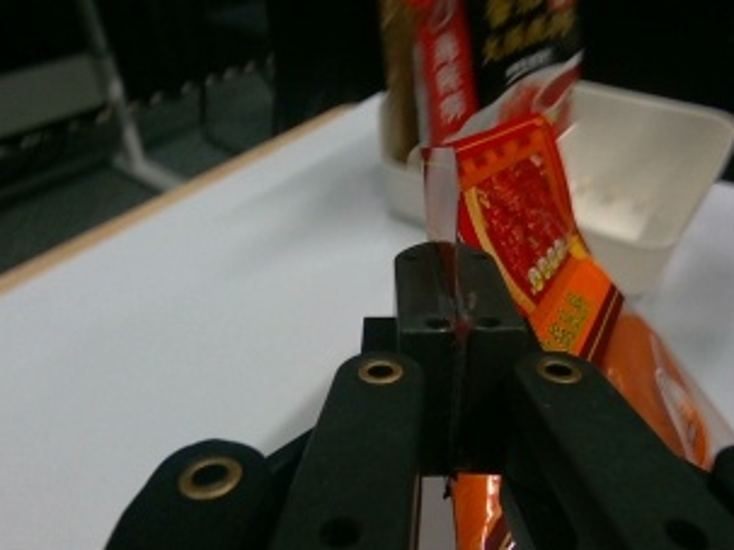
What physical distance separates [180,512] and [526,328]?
0.173 feet

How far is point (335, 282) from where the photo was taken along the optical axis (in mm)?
373

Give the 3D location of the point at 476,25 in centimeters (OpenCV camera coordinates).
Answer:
(7.0, -16.0, 33.2)

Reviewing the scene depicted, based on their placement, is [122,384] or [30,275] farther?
[30,275]

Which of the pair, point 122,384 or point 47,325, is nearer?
point 122,384

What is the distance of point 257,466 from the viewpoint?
0.060m

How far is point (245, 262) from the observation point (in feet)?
1.293

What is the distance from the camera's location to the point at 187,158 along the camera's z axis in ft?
6.296

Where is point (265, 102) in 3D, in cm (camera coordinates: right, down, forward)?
(-44.5, -75.7, 233.0)

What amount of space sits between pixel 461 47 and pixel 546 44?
6.8 centimetres

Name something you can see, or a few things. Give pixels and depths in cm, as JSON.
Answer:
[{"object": "bag", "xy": [524, 238], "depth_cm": 18.4}]

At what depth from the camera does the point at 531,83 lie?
0.370m

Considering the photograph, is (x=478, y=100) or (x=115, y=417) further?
(x=478, y=100)

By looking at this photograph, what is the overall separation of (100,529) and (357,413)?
23.5 centimetres

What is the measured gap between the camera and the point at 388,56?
37.2 cm

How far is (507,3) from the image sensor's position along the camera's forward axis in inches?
13.07

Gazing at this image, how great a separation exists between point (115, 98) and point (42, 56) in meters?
0.381

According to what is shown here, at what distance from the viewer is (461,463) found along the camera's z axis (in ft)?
0.275
